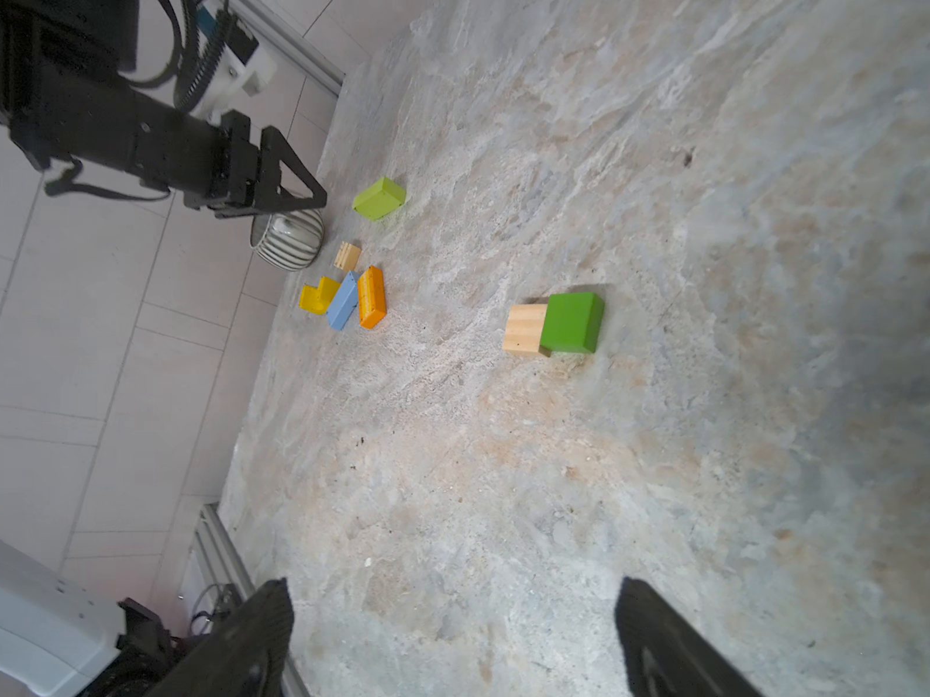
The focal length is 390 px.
1. Width across the green cube near (x=574, y=313), please. Report lengths in cm. Answer in JSON.
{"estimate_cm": 3.2}
2. How far is the green block near (x=383, y=196) from me, looking through this camera in cm? Answer in JSON.
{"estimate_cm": 42.0}
